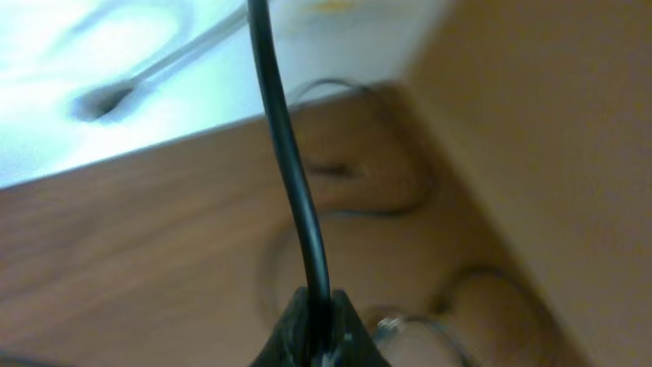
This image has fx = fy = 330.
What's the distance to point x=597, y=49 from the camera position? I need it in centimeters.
~32.2 cm
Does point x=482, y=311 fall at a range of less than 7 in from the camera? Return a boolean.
false
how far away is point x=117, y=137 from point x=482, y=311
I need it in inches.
~18.6 in
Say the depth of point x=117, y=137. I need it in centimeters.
~34.9 cm
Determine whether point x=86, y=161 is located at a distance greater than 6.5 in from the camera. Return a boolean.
true
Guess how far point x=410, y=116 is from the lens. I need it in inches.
~20.7 in
